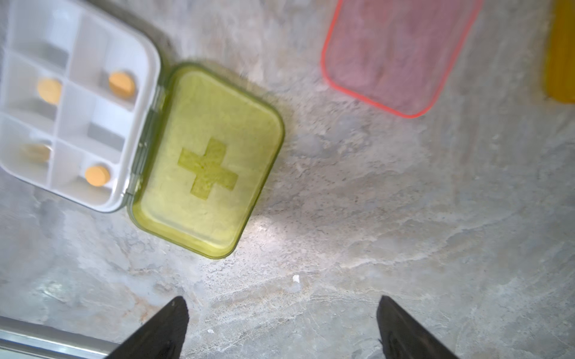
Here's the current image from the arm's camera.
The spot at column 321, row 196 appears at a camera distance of 14.1 centimeters.
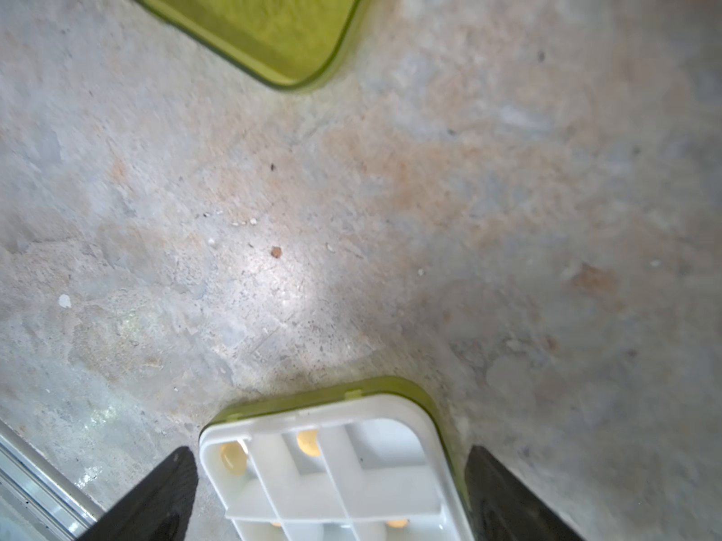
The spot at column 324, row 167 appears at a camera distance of 9.2 centimeters.
